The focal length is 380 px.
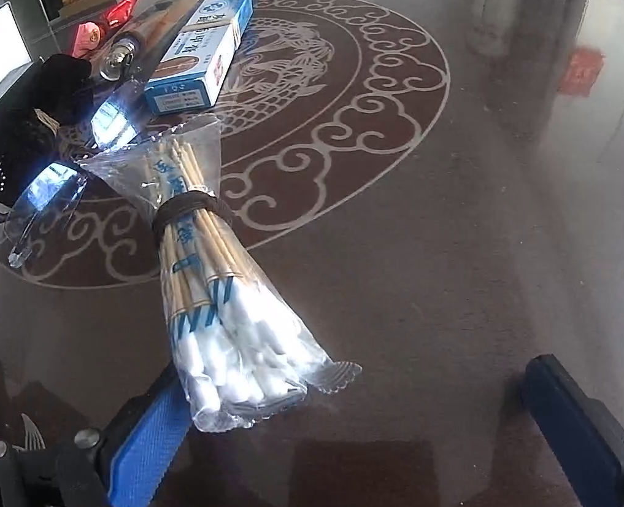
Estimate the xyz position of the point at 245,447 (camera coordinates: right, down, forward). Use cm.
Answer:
(-2.2, 6.0, 10.6)

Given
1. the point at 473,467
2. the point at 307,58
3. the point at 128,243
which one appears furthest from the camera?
the point at 307,58

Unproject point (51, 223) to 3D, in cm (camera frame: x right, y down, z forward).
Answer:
(-14.4, -1.6, 17.1)

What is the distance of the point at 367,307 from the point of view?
0.417 feet

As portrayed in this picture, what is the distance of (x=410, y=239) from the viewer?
140mm

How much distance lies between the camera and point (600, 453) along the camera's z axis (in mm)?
56

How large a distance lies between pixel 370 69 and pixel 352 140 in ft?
0.236

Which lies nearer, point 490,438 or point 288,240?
point 490,438

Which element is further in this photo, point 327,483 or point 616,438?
point 327,483

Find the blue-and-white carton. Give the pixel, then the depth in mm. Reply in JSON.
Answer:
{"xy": [203, 54], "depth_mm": 200}

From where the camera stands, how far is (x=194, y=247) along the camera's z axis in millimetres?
110

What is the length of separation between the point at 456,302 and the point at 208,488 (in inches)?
4.08

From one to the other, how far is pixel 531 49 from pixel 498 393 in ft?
0.848

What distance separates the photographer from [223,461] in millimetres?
104

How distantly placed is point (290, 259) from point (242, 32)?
0.207m

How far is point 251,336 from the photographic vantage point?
93 millimetres

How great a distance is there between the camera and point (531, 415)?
0.098 meters

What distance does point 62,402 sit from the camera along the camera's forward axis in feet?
0.385
